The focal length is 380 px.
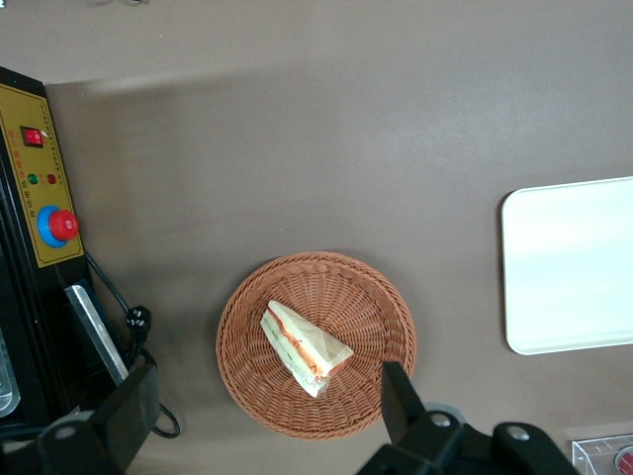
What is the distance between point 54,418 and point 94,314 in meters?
0.133

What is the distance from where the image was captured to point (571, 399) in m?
0.628

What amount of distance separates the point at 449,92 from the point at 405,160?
0.116 meters

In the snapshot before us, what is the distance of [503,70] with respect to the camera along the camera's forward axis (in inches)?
21.80

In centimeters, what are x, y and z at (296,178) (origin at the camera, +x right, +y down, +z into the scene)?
(-3.4, -9.6, 57.7)

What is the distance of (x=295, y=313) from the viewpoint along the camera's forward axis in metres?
0.573

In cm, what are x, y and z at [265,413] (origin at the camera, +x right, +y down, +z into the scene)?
(-8.2, 26.2, 58.7)

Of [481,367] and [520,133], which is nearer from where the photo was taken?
[520,133]

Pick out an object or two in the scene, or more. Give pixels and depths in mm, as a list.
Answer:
- basket (345, 298): 587 mm
- sandwich (302, 346): 518 mm
- tray (568, 268): 594 mm

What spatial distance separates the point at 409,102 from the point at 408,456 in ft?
1.808

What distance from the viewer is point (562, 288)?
59.8 cm

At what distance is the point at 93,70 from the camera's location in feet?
1.820

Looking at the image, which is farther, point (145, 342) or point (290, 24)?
point (145, 342)

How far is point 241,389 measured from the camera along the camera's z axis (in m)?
0.583

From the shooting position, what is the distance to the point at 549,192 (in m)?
0.577

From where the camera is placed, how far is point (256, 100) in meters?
0.561

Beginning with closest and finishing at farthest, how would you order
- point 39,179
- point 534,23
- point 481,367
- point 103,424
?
point 103,424 → point 39,179 → point 534,23 → point 481,367

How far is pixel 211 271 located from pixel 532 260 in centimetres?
50.0
